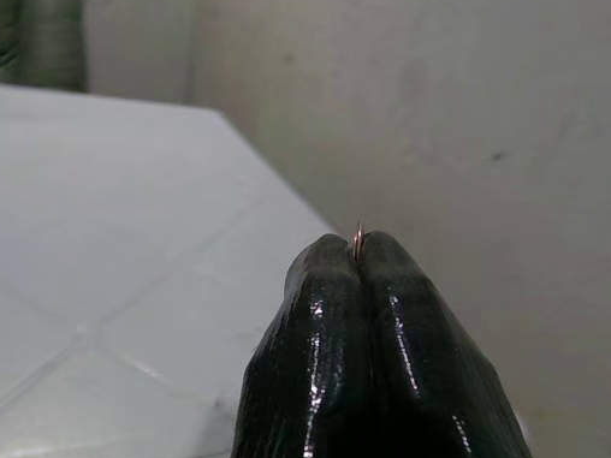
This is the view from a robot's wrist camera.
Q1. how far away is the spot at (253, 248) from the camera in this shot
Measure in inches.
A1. 16.4 inches

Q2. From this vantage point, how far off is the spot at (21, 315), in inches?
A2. 11.2 inches

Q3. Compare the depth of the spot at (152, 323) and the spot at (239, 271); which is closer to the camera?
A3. The spot at (152, 323)

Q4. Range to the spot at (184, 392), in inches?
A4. 9.9 inches

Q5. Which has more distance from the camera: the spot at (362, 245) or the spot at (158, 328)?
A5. The spot at (158, 328)

